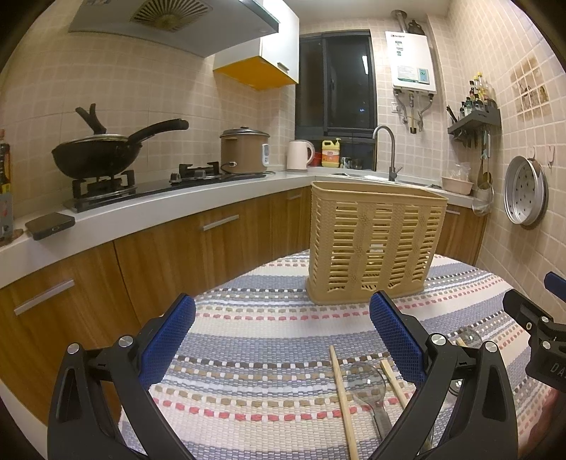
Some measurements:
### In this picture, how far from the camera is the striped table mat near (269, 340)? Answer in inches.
Around 8.5 inches

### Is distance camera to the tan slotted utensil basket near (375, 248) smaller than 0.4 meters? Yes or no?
Yes

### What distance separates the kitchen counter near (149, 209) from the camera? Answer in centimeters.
Around 36.2 centimeters

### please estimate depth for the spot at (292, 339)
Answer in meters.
Around 0.216 meters

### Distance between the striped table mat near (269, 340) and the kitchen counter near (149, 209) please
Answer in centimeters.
Around 32.9 centimeters

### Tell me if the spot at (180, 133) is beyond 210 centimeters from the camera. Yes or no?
No

